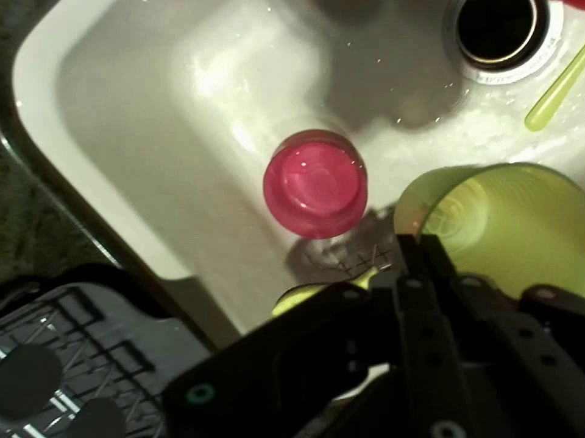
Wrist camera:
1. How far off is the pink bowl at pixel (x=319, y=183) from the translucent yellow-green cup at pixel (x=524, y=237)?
Roughly 34.4 cm.
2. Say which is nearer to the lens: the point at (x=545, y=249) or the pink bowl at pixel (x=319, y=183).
The point at (x=545, y=249).
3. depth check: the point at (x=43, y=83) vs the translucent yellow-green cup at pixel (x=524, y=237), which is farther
The point at (x=43, y=83).
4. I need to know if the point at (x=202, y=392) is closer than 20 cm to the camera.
Yes.
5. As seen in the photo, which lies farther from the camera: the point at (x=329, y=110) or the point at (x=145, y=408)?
The point at (x=329, y=110).
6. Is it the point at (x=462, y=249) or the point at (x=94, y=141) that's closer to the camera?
The point at (x=462, y=249).
